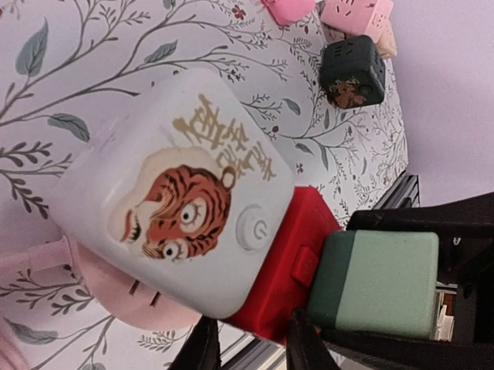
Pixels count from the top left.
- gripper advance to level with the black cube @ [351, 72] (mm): 217
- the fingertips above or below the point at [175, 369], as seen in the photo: above
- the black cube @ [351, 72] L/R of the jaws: right
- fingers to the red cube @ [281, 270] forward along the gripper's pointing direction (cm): 0.7
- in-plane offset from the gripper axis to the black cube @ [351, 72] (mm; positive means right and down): 95, -65
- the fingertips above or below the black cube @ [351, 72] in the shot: below
